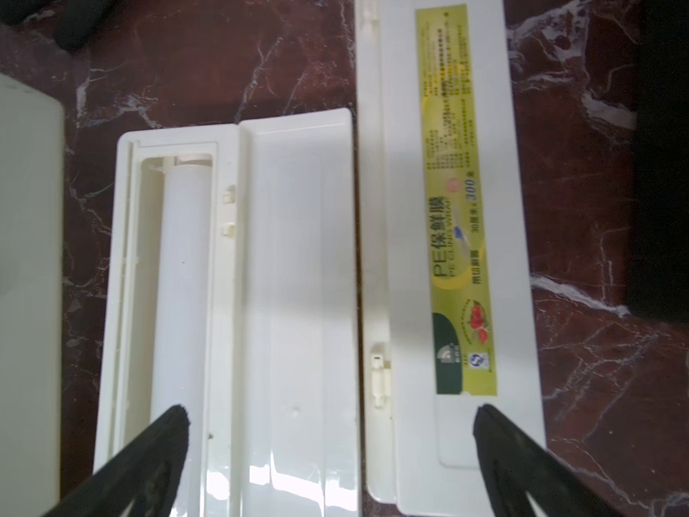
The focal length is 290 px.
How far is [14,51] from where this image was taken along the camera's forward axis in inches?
11.89

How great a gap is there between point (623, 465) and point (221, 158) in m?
0.356

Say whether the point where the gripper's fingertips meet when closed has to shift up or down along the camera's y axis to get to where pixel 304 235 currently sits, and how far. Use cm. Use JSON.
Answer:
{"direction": "up", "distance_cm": 6.3}

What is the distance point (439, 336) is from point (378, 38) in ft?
0.573

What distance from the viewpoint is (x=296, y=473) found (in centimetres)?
16.6

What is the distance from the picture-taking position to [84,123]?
11.29 inches

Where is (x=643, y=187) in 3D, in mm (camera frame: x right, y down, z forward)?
(232, -52, 238)

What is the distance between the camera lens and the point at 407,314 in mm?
162

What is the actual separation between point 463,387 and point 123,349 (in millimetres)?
206

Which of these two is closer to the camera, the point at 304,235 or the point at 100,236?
the point at 304,235

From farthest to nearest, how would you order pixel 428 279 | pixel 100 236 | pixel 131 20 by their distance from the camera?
pixel 131 20, pixel 100 236, pixel 428 279

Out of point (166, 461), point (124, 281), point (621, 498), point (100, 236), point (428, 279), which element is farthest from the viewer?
point (100, 236)

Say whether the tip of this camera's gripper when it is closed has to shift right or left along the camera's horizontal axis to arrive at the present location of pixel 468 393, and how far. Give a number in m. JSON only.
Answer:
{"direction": "right", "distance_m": 0.069}

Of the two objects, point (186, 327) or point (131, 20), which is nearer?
point (186, 327)

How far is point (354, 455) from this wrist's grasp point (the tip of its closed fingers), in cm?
8.6

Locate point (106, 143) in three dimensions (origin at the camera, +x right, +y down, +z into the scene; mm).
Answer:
(-245, -110, 283)

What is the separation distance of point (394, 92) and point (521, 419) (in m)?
0.180

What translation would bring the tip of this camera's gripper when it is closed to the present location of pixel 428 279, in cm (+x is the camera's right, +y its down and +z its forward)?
(5.0, -3.9, 6.8)

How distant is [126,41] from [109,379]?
0.323 metres

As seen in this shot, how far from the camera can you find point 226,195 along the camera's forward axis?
0.181m

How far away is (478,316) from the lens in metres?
0.159

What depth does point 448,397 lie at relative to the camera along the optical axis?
156mm

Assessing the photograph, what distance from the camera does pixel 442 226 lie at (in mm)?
166

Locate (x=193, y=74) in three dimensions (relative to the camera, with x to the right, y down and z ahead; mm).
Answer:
(-155, -175, 286)

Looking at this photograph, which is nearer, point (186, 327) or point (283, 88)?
point (186, 327)

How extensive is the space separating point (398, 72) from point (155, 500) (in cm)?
21.1

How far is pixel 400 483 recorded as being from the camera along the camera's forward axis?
15.6cm
